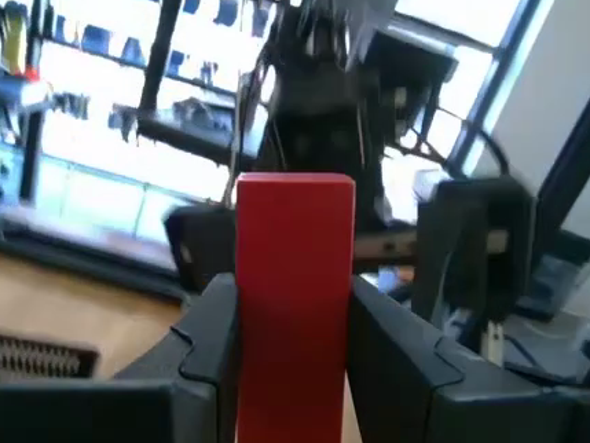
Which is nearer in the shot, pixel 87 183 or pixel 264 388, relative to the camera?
pixel 264 388

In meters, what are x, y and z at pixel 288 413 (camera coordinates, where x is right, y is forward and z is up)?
(-0.002, 0.095, -0.041)

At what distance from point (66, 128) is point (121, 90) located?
19.64 inches

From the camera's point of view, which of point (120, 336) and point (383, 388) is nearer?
point (383, 388)

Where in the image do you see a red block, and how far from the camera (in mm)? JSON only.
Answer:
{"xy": [296, 268], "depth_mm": 92}

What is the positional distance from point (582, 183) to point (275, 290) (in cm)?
61.8

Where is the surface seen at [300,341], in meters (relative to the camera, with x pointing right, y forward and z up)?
(0.001, 0.093, -0.025)

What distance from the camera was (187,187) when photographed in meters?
3.305

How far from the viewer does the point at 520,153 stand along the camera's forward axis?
309.5 cm

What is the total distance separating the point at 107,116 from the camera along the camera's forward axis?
3.079m

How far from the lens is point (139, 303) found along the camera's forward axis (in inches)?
23.92

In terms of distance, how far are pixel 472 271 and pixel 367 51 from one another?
5.78 inches

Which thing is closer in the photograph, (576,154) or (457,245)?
(457,245)

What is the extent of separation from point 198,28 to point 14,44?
1.197 metres

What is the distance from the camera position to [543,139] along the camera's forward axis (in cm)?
302.6

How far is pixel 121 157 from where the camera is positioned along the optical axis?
3.180 metres

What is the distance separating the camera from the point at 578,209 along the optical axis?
318.8 cm

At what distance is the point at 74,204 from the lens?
2.675 meters
